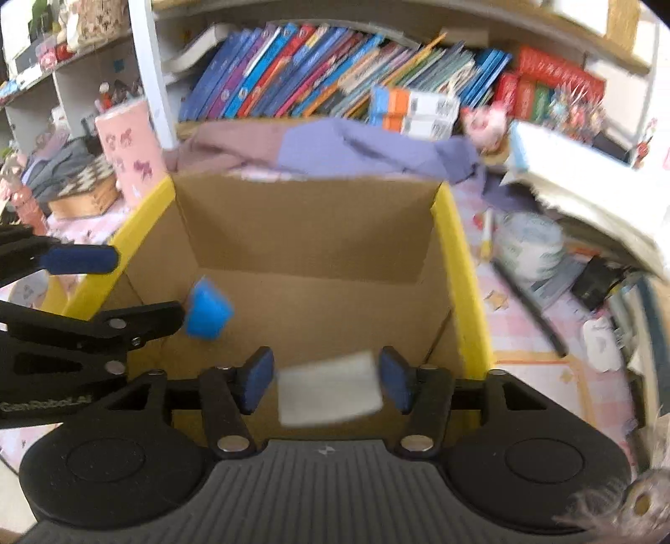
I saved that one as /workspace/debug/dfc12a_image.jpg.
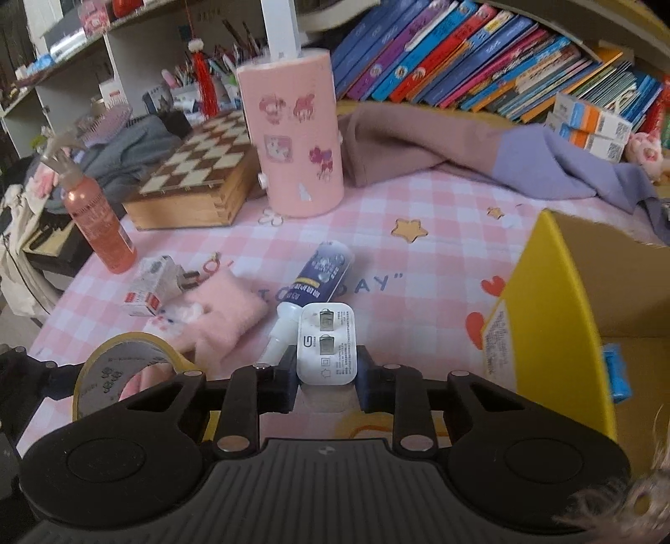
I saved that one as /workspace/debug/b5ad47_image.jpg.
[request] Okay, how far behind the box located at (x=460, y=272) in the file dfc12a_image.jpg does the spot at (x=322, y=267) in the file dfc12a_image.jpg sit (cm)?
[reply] ~13.4 centimetres
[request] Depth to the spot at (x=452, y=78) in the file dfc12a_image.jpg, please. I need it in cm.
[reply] ~44.0 centimetres
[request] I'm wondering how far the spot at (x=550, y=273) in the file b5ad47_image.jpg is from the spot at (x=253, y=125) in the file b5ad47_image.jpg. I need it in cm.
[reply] ~25.9 centimetres
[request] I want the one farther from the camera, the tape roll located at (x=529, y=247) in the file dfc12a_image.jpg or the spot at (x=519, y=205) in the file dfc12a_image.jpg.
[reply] The spot at (x=519, y=205) in the file dfc12a_image.jpg
